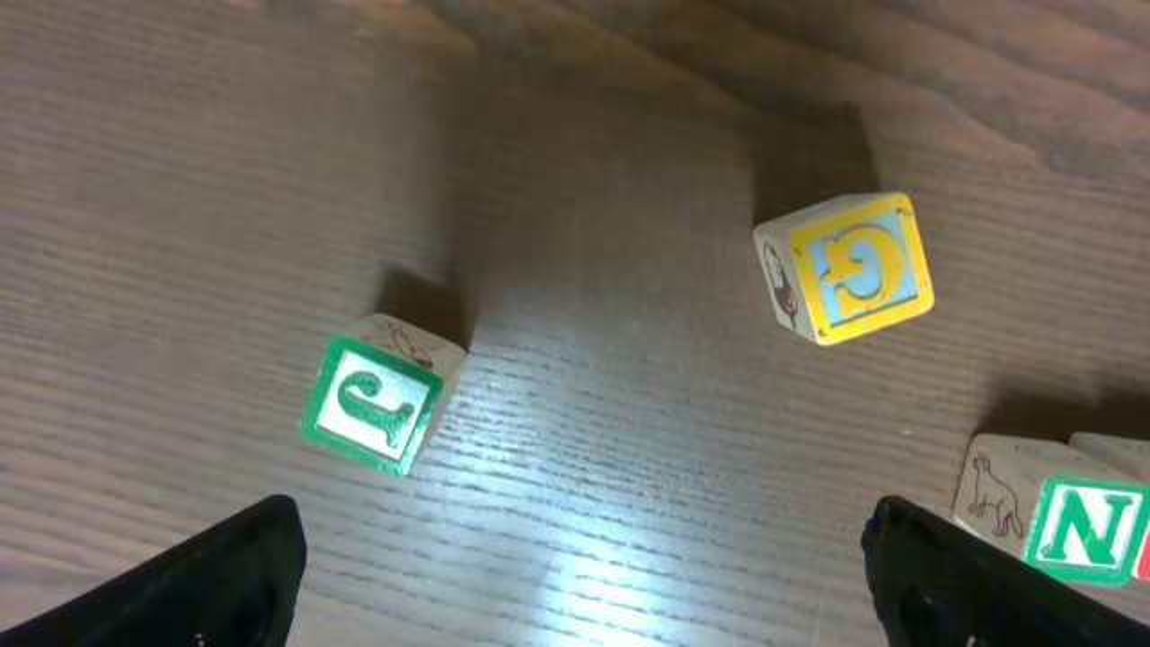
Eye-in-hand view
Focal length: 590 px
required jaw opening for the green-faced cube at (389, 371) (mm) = 31
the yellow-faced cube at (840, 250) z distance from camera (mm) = 138
